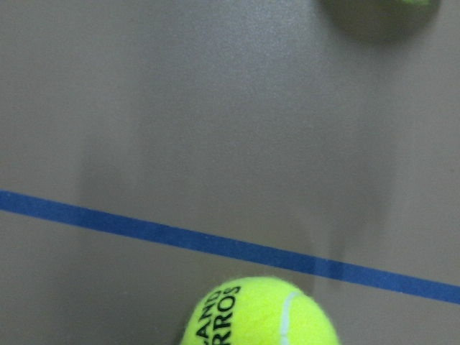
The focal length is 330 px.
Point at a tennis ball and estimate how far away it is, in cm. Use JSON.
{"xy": [253, 310], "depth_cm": 12.7}
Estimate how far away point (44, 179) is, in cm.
16.4
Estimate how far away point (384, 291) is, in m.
0.183
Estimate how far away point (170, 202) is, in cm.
17.0
